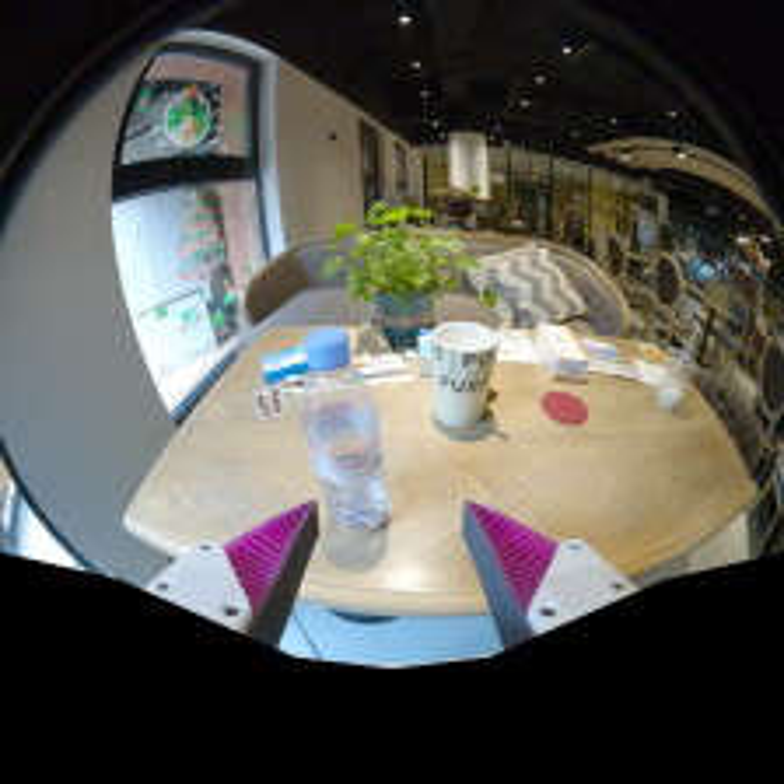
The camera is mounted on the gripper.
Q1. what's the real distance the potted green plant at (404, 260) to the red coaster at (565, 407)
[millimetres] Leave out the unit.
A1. 395

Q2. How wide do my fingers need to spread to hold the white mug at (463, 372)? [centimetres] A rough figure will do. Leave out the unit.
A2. 8

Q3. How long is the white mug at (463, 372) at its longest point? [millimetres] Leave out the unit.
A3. 152

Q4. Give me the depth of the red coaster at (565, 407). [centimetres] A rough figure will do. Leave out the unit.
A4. 46

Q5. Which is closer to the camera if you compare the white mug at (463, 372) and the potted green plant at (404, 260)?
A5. white mug

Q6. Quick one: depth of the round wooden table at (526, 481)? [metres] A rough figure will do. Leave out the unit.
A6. 0.35

